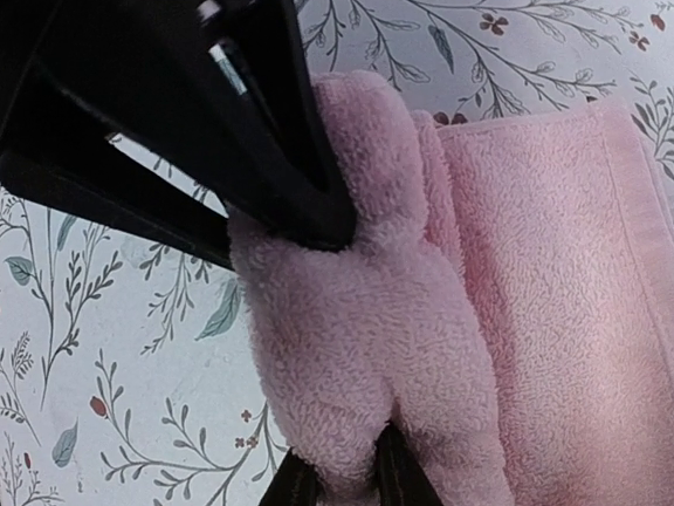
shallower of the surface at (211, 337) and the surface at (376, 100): The surface at (376, 100)
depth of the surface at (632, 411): 0.092m
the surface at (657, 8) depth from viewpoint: 0.135m
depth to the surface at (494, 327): 0.108m
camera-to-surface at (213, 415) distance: 0.132m
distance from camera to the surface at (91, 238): 0.164m
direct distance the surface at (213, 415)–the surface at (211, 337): 0.029m
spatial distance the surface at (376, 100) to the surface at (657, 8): 0.186m
